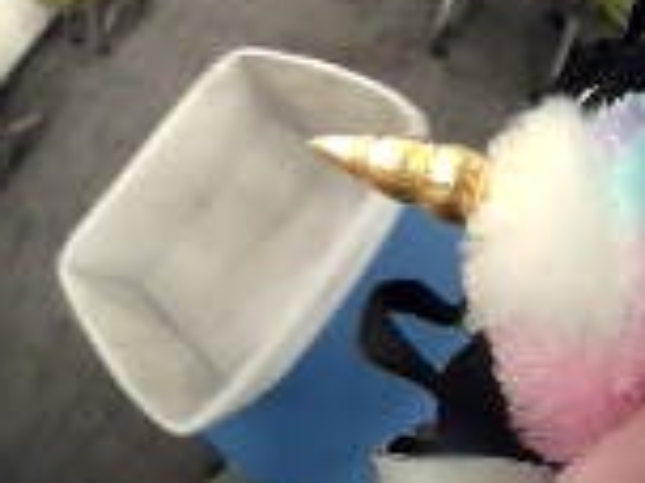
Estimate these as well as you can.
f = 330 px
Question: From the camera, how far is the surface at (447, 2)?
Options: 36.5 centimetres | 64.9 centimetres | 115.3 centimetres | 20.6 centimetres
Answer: 115.3 centimetres

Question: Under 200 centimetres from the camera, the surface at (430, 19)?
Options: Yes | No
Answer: Yes

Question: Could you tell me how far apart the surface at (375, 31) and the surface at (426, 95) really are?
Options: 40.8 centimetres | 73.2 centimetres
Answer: 40.8 centimetres

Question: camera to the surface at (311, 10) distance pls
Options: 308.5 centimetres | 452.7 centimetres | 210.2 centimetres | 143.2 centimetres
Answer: 143.2 centimetres

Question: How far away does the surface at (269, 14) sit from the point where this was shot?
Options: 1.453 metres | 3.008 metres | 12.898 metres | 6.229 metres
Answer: 1.453 metres

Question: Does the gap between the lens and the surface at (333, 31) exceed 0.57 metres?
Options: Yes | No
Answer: Yes

